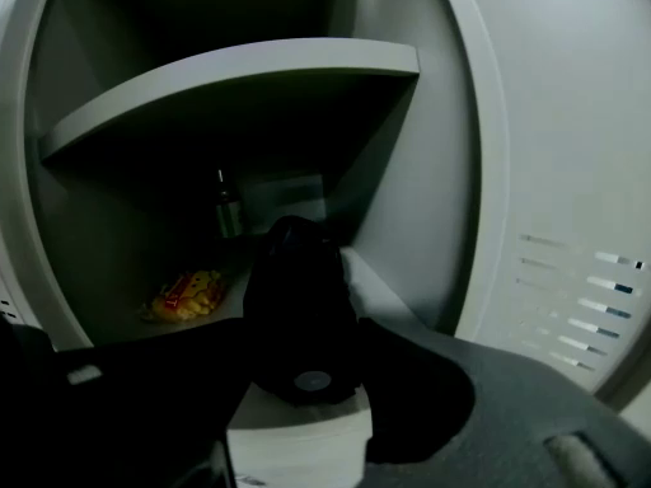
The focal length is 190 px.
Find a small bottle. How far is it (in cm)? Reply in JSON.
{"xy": [226, 203], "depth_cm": 38.5}
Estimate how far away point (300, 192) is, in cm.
44.8
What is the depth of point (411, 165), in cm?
12.8
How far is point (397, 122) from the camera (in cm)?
13.1
